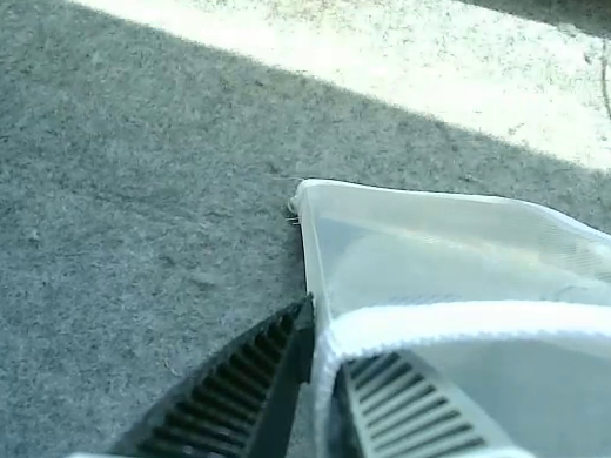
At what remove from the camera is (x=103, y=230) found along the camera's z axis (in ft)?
0.95

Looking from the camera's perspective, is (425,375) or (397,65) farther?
(397,65)

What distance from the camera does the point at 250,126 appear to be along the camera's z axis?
31.3 cm

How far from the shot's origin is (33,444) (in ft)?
0.84

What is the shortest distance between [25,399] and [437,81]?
28.8 centimetres

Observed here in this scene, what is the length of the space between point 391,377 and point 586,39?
1.120ft

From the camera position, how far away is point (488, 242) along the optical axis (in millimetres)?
275

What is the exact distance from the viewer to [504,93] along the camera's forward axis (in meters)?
0.33

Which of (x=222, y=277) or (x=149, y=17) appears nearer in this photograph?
(x=222, y=277)

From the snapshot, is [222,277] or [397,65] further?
[397,65]

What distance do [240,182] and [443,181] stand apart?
0.391 feet

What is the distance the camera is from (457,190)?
1.021ft

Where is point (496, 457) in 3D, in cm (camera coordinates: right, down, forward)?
(2.7, 3.2, 7.5)

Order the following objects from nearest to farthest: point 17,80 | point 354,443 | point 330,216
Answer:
1. point 354,443
2. point 330,216
3. point 17,80

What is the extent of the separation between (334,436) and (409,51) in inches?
11.27

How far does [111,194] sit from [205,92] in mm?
81

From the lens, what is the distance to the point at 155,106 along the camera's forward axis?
12.31 inches

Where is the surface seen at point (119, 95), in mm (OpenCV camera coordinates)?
(-107, -77, 313)

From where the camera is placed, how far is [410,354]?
0.340 feet

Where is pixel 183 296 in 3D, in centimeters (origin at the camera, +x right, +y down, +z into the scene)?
(-6.3, 3.5, 28.1)

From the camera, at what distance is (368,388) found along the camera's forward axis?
0.317 ft

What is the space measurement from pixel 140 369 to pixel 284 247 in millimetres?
96

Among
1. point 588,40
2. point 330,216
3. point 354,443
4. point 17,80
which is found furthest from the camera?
point 588,40
